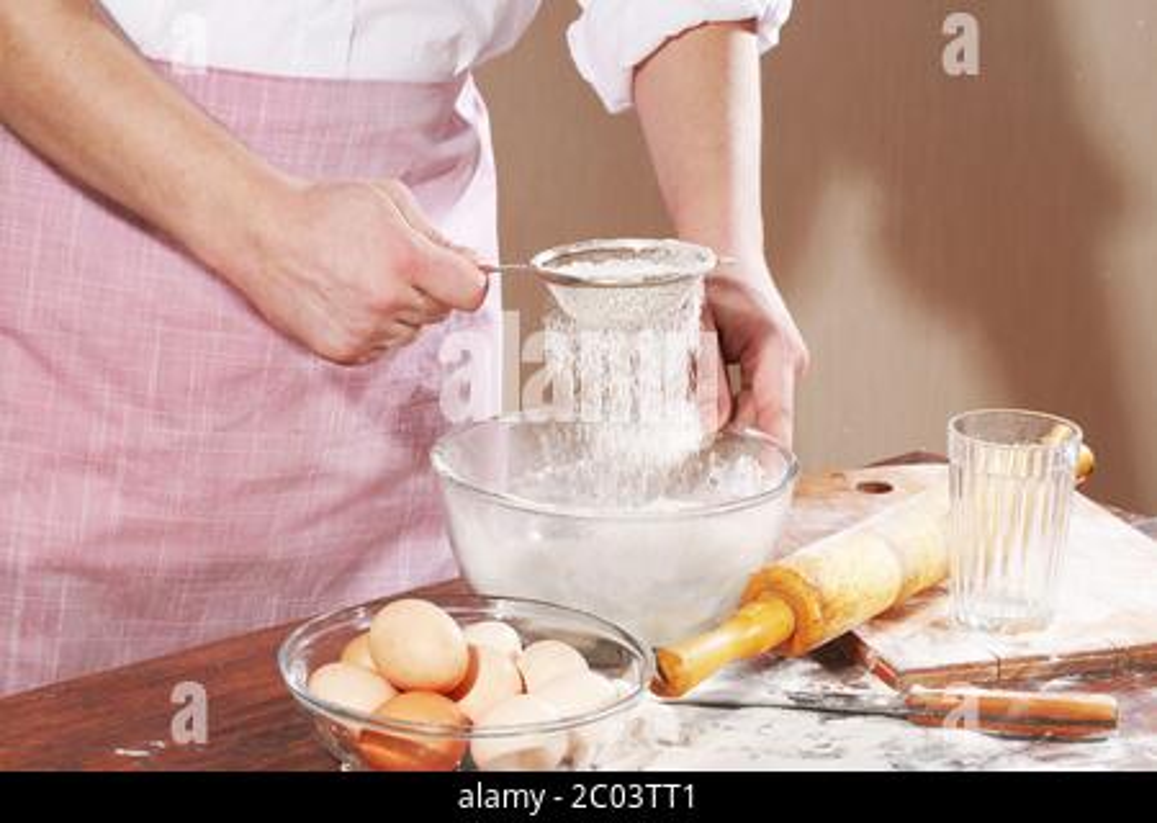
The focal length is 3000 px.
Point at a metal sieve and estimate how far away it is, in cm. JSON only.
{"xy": [623, 279], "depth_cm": 168.0}
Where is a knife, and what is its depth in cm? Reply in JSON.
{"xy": [952, 708], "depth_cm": 158.8}
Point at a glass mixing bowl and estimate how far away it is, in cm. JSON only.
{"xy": [608, 538], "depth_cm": 162.8}
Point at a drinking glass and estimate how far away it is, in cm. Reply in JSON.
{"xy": [1009, 515], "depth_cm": 172.1}
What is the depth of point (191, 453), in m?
1.918
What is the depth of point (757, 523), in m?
1.658
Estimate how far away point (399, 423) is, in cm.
198.0
